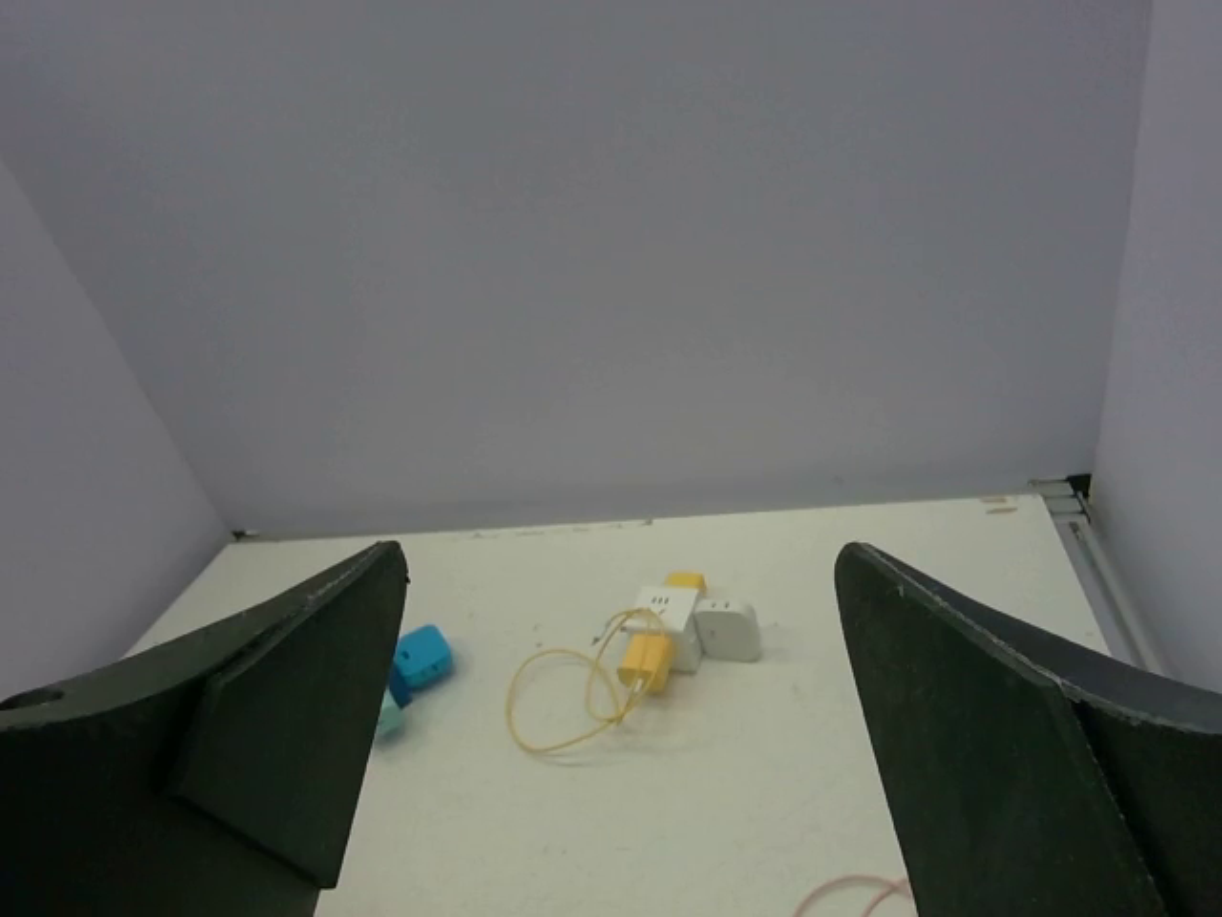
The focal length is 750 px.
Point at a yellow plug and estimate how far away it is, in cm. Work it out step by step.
Pixel: (646, 660)
Edges: (641, 678), (654, 632)
Size in pixels = sqrt((654 - 641)^2 + (678 - 632)^2) = 48 px
Real size: about 4.5 cm
Distance = focal length * real size / size in pixels = 750 * 4.5 / 48 = 70.3 cm
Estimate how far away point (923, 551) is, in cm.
79.0
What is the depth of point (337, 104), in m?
0.76
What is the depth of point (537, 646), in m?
0.80
